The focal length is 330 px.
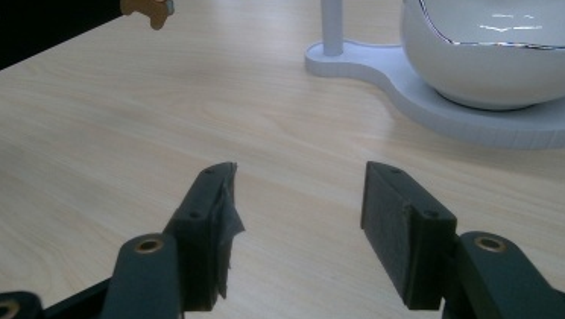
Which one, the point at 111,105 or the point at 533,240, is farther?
the point at 111,105

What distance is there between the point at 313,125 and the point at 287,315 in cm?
15.3

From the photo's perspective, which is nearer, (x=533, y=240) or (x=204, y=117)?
(x=533, y=240)

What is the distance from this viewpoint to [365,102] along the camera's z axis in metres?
0.283

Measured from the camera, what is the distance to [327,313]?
15.5cm

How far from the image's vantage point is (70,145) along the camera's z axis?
292 millimetres

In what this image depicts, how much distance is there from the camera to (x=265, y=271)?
176 mm

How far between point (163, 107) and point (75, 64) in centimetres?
21.8

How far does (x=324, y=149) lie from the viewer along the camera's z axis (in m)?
0.244

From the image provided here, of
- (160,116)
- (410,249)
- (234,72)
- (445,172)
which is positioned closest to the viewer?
(410,249)

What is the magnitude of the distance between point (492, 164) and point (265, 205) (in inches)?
5.71

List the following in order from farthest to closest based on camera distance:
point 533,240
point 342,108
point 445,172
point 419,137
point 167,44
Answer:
1. point 167,44
2. point 342,108
3. point 419,137
4. point 445,172
5. point 533,240

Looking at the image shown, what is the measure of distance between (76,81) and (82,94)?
1.88 inches

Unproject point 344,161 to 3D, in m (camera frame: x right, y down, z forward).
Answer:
(0.042, 0.002, 0.231)

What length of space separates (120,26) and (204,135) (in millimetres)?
389

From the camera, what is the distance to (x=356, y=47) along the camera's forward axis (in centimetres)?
33.5

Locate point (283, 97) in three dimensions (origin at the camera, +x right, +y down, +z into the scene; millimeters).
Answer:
(0, -57, 306)

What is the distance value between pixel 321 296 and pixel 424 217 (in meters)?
0.106

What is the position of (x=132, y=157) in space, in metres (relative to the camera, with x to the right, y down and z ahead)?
(-0.123, -0.002, 0.266)

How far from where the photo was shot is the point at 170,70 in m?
0.384

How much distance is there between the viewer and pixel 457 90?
0.740 feet

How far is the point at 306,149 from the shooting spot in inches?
9.70
